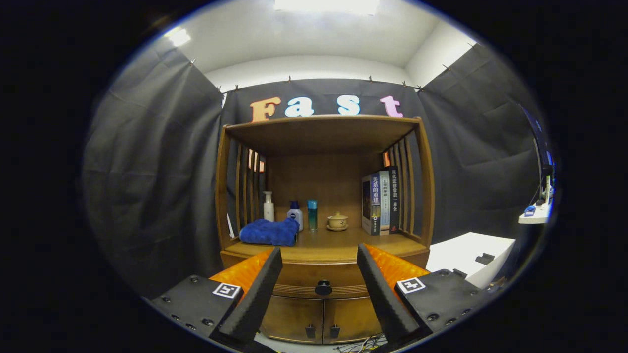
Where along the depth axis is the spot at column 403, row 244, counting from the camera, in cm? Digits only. 38.0
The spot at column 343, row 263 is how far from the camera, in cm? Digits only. 32.4
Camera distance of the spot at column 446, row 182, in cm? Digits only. 108.4
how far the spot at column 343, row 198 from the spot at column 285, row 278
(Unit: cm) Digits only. 48.4
